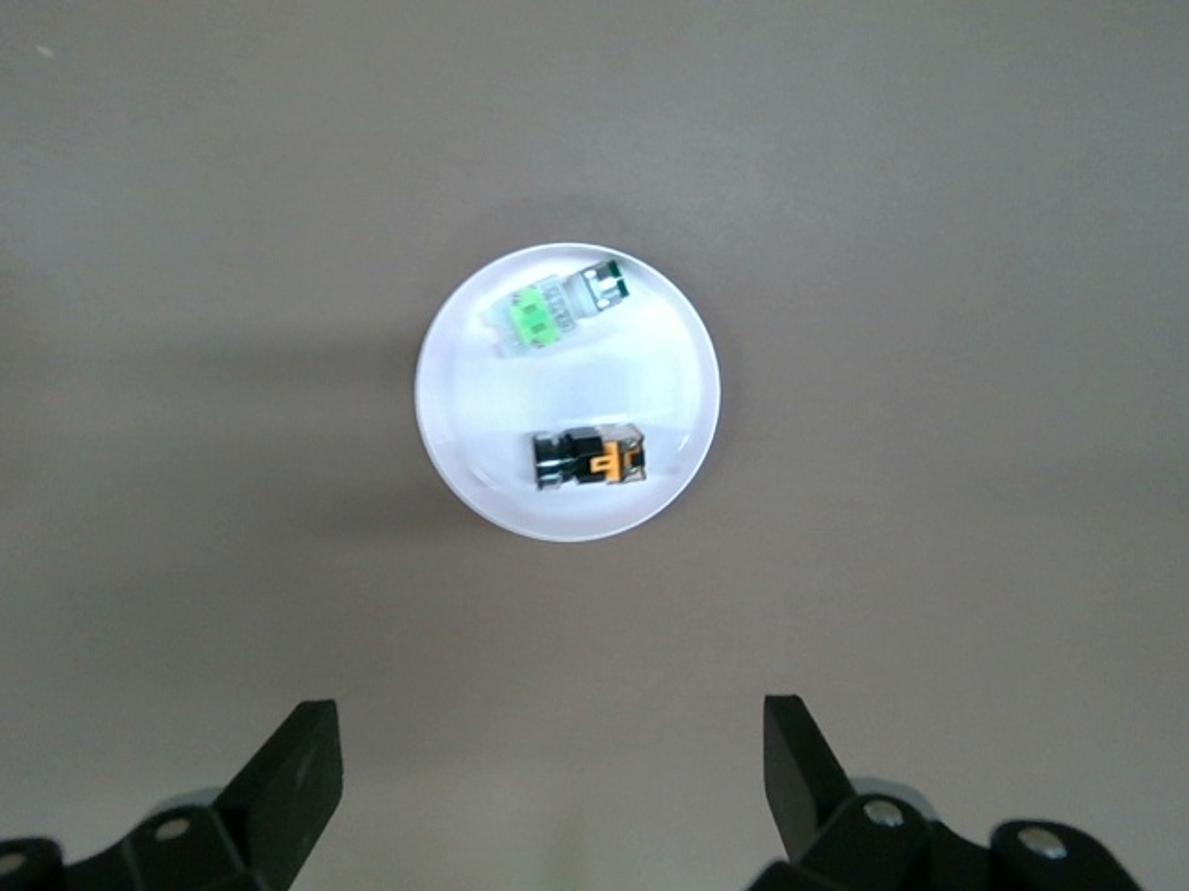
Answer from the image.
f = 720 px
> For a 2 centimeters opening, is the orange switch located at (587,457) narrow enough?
no
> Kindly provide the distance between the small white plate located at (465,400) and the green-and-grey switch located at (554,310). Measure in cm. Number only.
8.6
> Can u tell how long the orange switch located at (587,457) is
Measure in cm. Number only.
6.5
